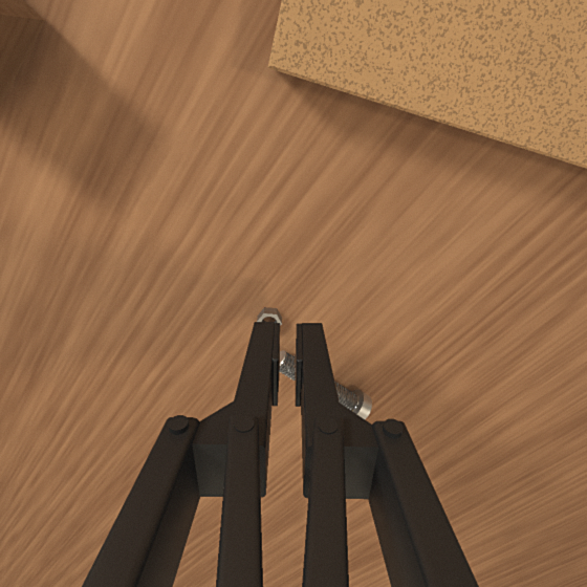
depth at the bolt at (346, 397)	0.185m.
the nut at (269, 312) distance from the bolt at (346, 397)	0.058m.
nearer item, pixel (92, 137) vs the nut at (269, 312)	Pixel (92, 137).
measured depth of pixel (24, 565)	0.296m.
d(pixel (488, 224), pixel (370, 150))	0.056m.
